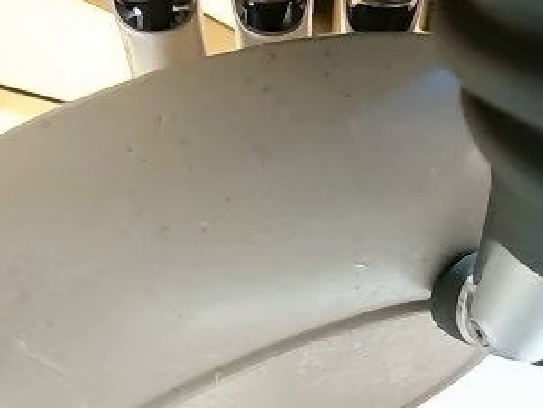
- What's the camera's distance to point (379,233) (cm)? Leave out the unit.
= 10.2
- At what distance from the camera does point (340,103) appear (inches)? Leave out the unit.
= 3.5
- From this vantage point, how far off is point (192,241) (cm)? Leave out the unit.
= 9.4
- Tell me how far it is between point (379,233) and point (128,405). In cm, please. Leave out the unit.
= 5.8
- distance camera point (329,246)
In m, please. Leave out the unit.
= 0.100
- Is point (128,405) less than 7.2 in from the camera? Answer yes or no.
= yes
